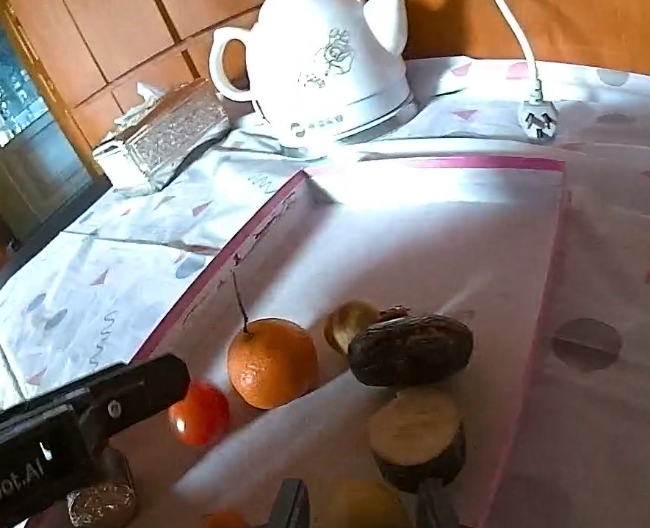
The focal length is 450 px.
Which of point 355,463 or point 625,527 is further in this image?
point 355,463

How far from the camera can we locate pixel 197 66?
30.28 inches

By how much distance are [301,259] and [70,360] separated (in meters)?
0.21

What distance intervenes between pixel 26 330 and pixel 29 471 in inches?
17.52

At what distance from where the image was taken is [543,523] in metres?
0.12

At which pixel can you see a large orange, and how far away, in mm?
[271,363], 184 mm

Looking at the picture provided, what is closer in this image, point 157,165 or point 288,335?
point 288,335

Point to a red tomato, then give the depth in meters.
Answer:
[200,413], 0.186 meters

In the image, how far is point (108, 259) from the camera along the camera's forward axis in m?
0.46

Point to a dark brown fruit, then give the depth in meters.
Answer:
[410,348], 0.154 meters

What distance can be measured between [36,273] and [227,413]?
1.773 feet

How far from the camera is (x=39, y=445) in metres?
0.08

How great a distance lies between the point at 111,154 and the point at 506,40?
0.51m

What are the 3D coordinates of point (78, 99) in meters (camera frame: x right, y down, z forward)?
(-0.739, -0.539, 1.168)

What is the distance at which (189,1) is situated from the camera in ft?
2.17

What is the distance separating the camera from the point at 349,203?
0.33m

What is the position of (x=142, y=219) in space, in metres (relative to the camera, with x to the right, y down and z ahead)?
(-0.218, -0.062, 0.516)

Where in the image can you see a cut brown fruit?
(418, 438)

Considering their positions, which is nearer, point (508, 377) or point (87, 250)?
point (508, 377)

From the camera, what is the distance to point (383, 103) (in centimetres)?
42.0

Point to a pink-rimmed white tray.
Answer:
[549, 269]

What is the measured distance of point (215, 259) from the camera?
0.901 feet

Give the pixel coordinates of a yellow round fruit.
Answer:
(366, 523)
